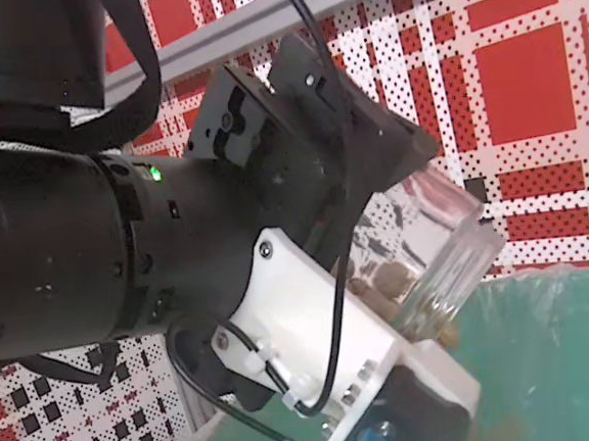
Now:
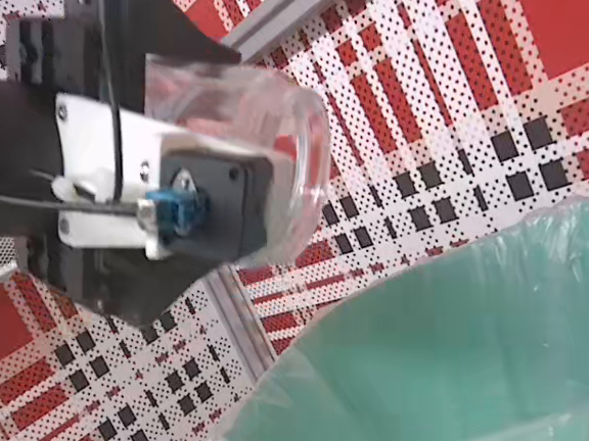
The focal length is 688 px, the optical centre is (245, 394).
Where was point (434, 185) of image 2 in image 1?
hidden
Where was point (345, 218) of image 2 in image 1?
hidden
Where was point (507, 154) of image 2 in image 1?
hidden
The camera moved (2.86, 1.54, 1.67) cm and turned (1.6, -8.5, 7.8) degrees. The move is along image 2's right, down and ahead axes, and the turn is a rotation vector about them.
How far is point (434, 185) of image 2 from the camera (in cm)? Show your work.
Match in image 1: hidden, so can't triangulate
Depth by eye ~ 63.8 cm
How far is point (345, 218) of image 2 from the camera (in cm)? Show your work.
Match in image 1: hidden, so can't triangulate
Depth by eye ~ 73.8 cm
